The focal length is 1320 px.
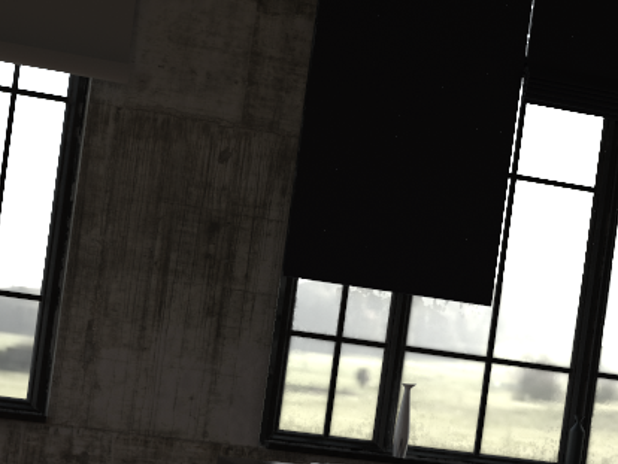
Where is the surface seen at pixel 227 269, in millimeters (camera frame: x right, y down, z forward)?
(-428, 196, 6961)

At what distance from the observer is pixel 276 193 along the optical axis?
707 centimetres

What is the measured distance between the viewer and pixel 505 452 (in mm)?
7521

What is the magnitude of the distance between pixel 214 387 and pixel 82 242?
103 cm

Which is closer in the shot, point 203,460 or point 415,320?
point 203,460

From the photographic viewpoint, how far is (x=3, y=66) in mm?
6750

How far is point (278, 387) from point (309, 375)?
0.20 meters

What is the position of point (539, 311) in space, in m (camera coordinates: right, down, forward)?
(1.29, 0.45, 7.63)

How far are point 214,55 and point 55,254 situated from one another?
1327mm

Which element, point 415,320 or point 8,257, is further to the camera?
point 415,320

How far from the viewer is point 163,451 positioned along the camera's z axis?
6.80 metres

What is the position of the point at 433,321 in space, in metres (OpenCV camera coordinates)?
(0.69, 0.50, 7.42)

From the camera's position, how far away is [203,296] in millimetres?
6915

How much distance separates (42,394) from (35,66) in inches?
65.4

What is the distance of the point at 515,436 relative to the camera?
7.55 meters

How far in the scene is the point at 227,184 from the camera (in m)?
6.99

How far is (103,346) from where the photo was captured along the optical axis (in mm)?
6732

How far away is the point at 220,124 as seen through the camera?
22.9ft

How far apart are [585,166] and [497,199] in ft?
2.03

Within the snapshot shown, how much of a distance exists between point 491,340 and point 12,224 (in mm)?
2740

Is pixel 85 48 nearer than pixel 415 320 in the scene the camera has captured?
Yes
